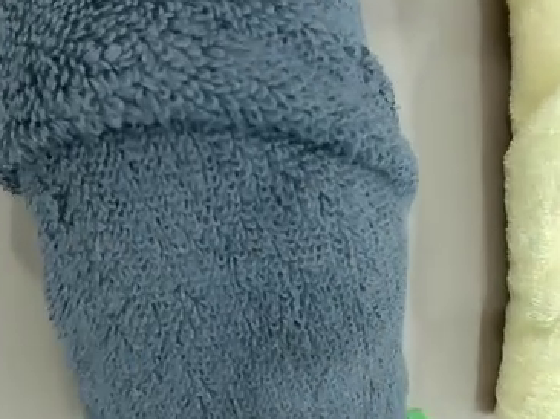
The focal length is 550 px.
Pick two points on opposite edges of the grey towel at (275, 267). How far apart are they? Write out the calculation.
Physical span ≈ 6.5 cm
Edge pixels: (45, 267), (406, 267)
Span in pixels = 406 − 45 = 361 px
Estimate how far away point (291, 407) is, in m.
0.093
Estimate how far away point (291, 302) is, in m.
0.088
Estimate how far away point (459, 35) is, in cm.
18.2
